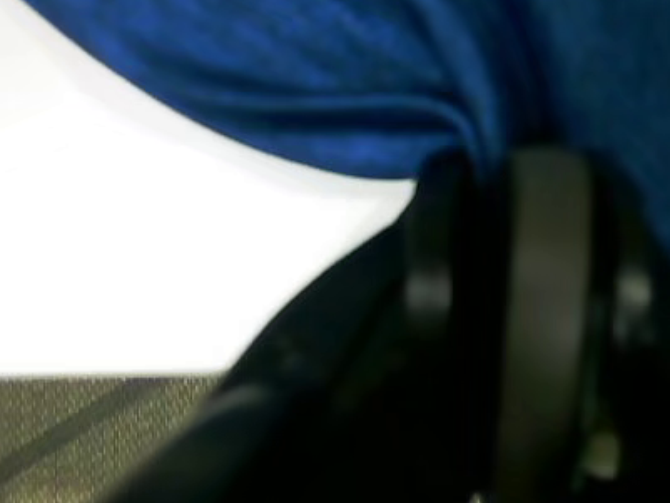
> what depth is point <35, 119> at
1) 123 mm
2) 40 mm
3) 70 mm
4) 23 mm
1) 123 mm
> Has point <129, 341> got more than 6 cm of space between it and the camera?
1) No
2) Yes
2) Yes
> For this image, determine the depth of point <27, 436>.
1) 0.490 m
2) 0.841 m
2) 0.841 m
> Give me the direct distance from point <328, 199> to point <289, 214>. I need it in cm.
0.5 cm
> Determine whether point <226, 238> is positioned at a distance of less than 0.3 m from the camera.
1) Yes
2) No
1) Yes
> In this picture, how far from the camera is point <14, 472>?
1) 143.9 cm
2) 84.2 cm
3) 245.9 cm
2) 84.2 cm
